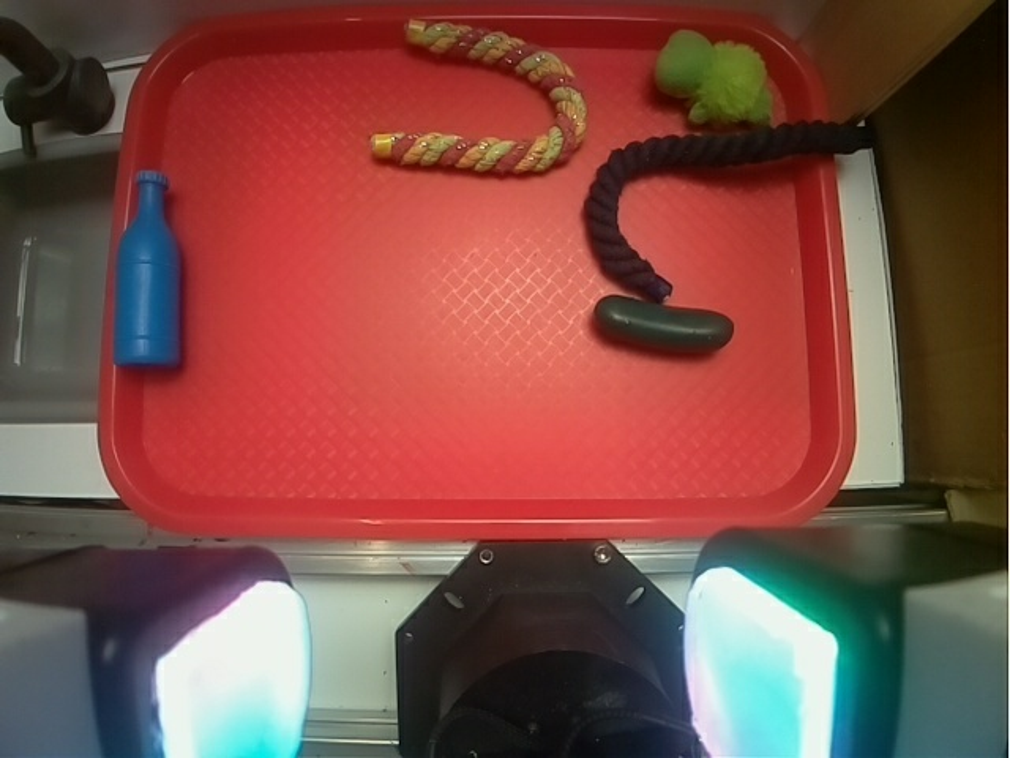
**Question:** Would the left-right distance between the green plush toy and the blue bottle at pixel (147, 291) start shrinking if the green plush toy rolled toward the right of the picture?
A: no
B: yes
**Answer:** A

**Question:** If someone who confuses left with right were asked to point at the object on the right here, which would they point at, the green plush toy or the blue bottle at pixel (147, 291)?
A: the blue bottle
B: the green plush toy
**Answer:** A

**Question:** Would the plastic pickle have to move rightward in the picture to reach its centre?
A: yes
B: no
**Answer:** B

